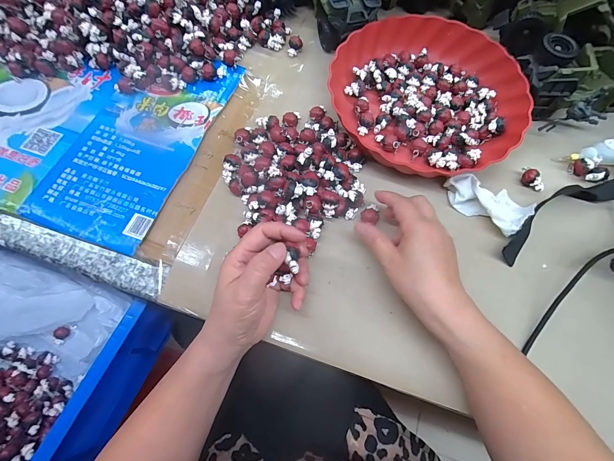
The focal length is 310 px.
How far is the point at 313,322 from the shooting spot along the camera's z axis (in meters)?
0.321

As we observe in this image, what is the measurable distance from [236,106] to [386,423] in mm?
425

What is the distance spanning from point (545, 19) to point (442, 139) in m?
0.209

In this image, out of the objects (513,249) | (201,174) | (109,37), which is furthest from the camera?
(109,37)

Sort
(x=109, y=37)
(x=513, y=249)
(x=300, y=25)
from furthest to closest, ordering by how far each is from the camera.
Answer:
(x=300, y=25) > (x=109, y=37) > (x=513, y=249)

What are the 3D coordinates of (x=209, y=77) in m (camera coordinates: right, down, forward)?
(-0.130, -0.208, 0.424)

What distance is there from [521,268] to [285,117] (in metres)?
0.328

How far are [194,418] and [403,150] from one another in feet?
1.177

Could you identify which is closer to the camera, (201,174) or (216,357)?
(216,357)

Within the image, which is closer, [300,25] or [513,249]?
[513,249]

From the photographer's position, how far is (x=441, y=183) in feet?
1.204

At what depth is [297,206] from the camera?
0.345 meters

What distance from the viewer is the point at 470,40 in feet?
1.340

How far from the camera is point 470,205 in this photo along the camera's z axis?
348mm

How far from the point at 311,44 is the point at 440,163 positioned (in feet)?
0.889

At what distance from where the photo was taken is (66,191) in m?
0.373

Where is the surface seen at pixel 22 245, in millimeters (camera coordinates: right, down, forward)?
(-308, 16, 362)

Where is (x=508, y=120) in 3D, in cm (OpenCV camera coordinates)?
(25.9, -14.1, 37.3)

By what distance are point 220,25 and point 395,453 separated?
1.902 ft

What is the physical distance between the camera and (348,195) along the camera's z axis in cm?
34.8

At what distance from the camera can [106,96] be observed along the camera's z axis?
1.399 feet

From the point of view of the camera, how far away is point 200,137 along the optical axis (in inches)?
15.60

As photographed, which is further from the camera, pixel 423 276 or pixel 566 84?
pixel 566 84
